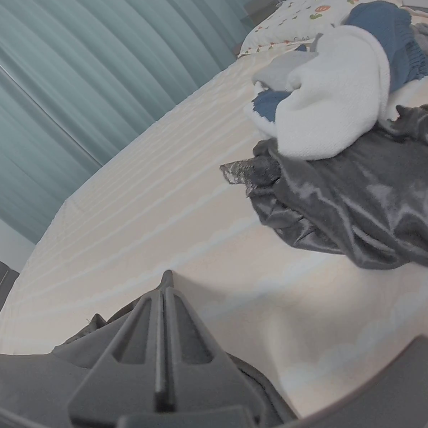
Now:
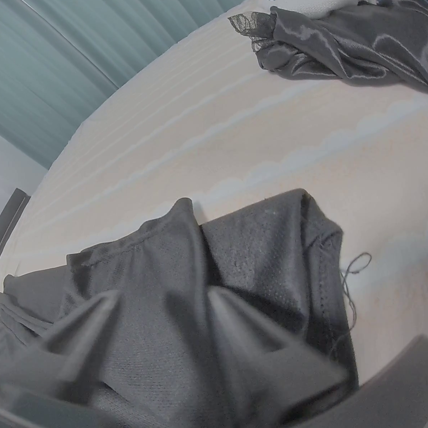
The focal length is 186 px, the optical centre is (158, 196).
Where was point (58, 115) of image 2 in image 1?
[41, 189]
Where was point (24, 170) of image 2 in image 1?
[7, 241]
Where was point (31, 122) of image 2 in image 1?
[14, 194]
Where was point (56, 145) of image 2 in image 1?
[39, 217]
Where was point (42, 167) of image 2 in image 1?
[25, 239]
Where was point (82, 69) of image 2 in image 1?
[65, 144]
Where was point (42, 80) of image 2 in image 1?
[25, 154]
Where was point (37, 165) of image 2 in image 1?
[19, 236]
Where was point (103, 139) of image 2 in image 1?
[87, 248]
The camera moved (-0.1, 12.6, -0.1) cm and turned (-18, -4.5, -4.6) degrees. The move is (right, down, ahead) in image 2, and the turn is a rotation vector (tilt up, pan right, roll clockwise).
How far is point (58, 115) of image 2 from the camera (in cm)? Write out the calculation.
Match in image 1: (41, 189)
Lens distortion: too large to triangulate
Estimated depth ≈ 168.0 cm
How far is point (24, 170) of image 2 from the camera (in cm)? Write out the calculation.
Match in image 1: (7, 241)
Lens distortion: too large to triangulate
Estimated depth ≈ 202.2 cm
